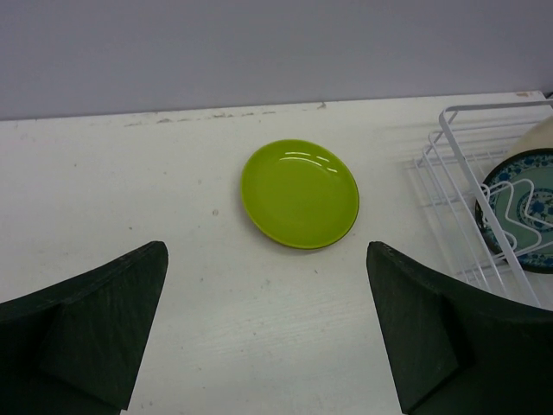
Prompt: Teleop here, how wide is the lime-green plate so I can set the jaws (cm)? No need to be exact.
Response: 15

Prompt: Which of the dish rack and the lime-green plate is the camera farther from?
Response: dish rack

